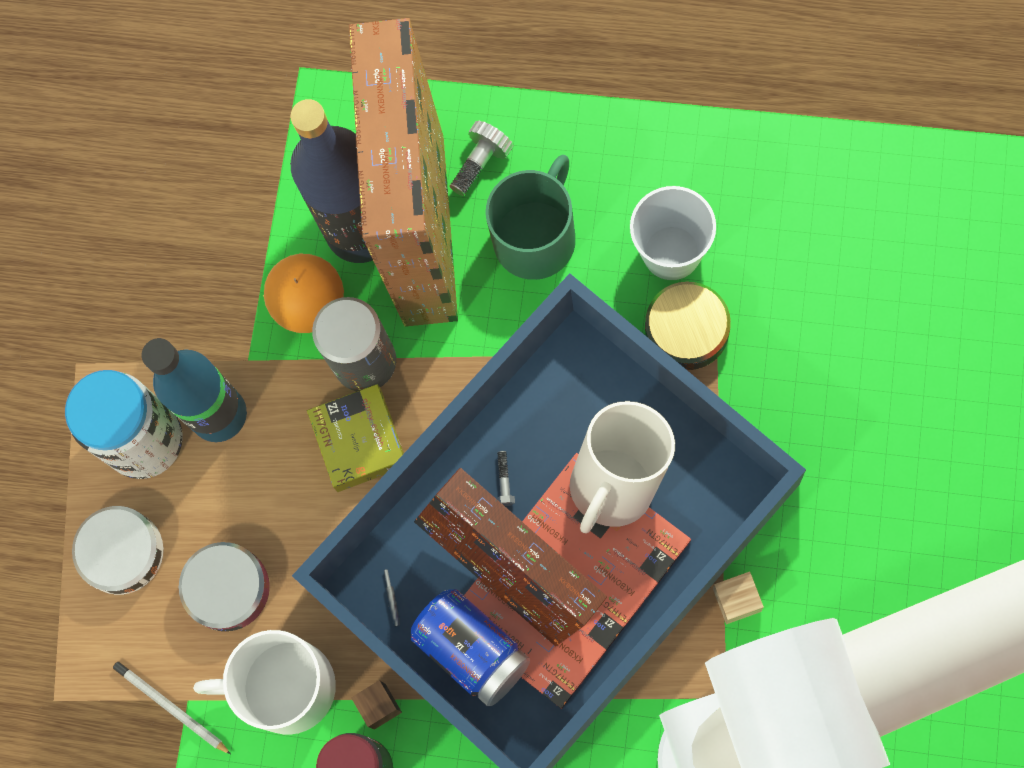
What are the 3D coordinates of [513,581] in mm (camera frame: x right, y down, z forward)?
(1, 185, 1659)

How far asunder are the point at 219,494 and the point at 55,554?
97.8 centimetres

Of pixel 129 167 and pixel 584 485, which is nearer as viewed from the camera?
pixel 584 485

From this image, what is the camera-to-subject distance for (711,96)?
9.135ft

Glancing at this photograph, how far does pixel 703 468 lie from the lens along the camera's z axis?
1.763 metres

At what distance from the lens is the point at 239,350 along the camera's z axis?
8.982ft

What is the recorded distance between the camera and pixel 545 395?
1793 millimetres

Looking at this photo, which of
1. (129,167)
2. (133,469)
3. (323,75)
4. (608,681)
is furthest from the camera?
(129,167)

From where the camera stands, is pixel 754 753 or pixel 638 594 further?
pixel 638 594

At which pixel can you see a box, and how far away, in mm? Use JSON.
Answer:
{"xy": [356, 437], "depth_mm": 1770}

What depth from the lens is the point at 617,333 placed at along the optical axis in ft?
5.744

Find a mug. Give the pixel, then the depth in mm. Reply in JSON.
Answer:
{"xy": [276, 683], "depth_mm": 1740}

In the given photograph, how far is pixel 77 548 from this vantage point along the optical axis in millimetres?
1756

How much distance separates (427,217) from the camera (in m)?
1.586

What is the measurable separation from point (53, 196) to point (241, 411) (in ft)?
3.856

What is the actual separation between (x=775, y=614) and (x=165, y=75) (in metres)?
1.575

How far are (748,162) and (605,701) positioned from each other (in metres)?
0.580

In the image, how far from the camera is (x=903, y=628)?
118.9 cm

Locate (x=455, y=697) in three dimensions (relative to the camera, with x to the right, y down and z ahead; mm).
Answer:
(-55, 305, 1725)
